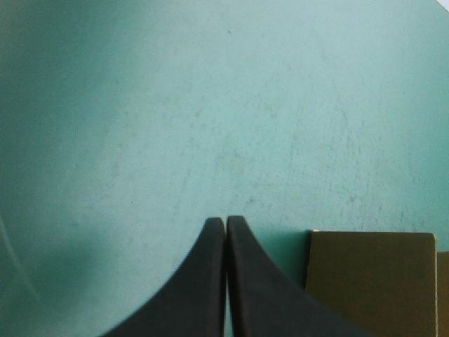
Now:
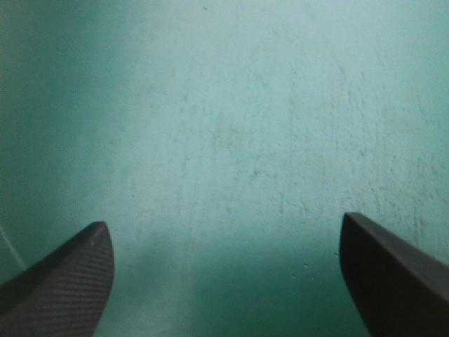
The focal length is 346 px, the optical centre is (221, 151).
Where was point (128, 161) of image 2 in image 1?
[132, 167]
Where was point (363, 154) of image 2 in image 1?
[353, 200]
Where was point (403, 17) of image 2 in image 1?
[406, 76]
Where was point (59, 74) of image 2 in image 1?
[82, 69]
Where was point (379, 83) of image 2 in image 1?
[376, 134]
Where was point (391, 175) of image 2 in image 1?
[374, 223]
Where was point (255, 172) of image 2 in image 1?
[251, 199]
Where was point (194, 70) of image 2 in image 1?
[210, 89]
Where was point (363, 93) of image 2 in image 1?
[361, 140]
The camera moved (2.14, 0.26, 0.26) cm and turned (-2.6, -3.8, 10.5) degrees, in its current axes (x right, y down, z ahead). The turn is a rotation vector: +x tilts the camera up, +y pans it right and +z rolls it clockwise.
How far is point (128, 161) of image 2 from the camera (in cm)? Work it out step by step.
Match in image 1: (132, 167)
Lens distortion: small
Without the rotation = (132, 167) rotated by (2.6, 3.8, -10.5) degrees = (159, 165)
Parallax in x = 159 - 128 = 31 px
Pixels from centre = 159 - 221 = -62 px
Depth = (focal length * move right - pixels from centre * move ahead) / parallax = (346 * 2.14 - (-62) * 0.26) / 31 = (740.44 - (-16.12)) / 31 = 756.56 / 31 = 24.4 cm
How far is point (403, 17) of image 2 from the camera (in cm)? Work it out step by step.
Match in image 1: (406, 76)
Lens distortion: small
Without the rotation = (406, 76) rotated by (2.6, 3.8, -10.5) degrees = (420, 20)
Parallax in x = 420 - 403 = 17 px
Pixels from centre = 420 - 221 = 199 px
Depth = (focal length * move right - pixels from centre * move ahead) / parallax = (346 * 2.14 - 199 * 0.26) / 17 = (740.44 - 51.74) / 17 = 688.7 / 17 = 40.5 cm
